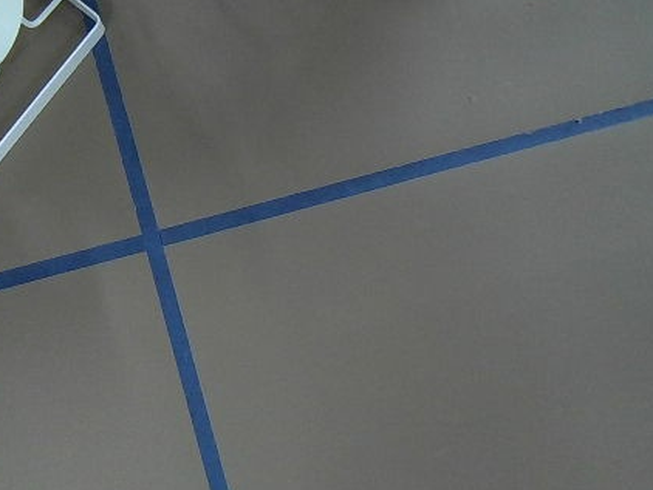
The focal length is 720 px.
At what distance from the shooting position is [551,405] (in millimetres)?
432

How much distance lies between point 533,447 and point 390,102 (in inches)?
8.78

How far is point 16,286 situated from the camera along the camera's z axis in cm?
40.4

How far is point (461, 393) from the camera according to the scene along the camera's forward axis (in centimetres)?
42.7

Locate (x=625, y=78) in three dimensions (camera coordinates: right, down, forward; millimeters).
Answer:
(186, -104, 455)

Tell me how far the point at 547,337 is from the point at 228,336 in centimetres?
19.0

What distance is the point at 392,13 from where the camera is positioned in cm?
44.3

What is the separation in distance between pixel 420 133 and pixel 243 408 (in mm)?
195

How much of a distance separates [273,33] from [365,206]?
0.387ft

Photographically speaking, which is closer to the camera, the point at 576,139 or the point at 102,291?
the point at 102,291

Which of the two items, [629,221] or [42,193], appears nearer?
[42,193]

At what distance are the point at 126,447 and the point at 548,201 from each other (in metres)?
0.289

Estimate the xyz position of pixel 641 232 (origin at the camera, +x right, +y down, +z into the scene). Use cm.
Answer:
(19.3, -0.7, 44.8)

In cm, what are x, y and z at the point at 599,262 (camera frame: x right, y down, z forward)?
(16.6, 1.0, 44.3)

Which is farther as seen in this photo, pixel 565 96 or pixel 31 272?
pixel 565 96

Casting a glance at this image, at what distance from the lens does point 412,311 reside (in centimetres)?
42.8

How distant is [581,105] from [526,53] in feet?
0.153

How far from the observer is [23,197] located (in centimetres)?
40.9

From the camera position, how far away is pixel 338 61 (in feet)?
1.431

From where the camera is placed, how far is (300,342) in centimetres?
41.9

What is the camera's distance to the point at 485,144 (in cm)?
44.2
